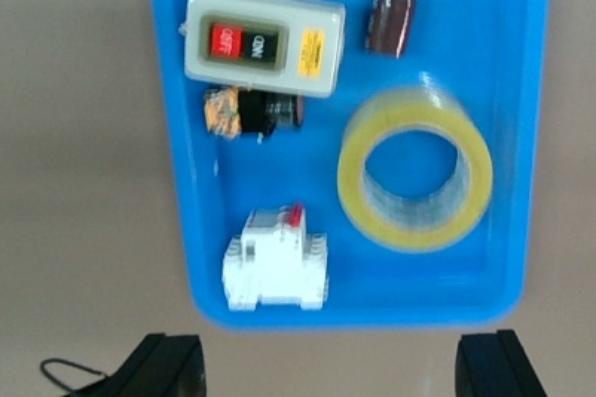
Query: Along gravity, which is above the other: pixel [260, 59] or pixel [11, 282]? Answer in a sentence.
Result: Pixel [260, 59] is higher.
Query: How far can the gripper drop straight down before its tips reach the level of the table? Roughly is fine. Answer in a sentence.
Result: I'd estimate 29 centimetres.
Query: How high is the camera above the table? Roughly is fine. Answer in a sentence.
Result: It's 42 centimetres up.
